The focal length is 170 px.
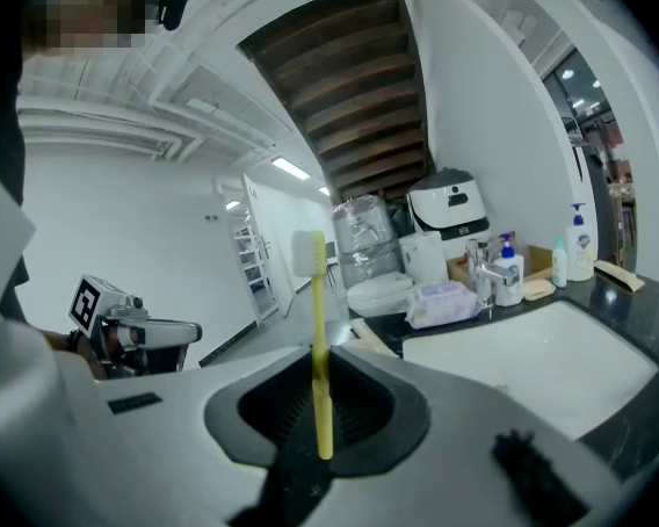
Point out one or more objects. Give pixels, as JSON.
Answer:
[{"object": "yellow toothbrush", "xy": [318, 333]}]

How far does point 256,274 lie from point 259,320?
3265 mm

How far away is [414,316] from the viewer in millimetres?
374

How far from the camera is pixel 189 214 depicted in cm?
158.2

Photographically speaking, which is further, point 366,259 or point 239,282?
point 239,282

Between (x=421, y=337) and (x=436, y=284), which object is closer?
(x=421, y=337)

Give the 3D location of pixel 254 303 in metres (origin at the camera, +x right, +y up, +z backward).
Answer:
(-1.012, -0.549, -2.236)

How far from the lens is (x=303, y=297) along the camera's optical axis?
3.069 m

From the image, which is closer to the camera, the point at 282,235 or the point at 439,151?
the point at 439,151

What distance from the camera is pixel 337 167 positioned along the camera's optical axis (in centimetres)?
194.3

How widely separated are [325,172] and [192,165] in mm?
1692

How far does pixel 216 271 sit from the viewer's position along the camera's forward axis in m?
1.801

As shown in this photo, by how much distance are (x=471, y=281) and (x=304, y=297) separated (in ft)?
9.334

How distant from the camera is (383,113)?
1435 mm

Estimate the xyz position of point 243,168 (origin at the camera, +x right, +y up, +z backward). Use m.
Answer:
(-1.387, 1.525, -2.430)

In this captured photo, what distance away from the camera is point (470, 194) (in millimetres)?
1048

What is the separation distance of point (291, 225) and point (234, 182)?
1531 mm

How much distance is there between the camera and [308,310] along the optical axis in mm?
2411
